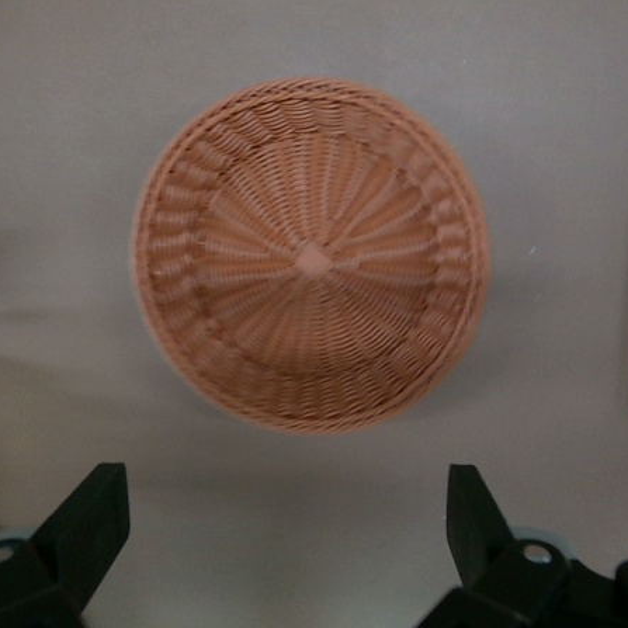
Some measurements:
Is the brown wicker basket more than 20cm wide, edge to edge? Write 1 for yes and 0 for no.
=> 1
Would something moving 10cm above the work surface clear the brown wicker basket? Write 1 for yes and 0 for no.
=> 1
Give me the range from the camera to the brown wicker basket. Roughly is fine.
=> 49cm
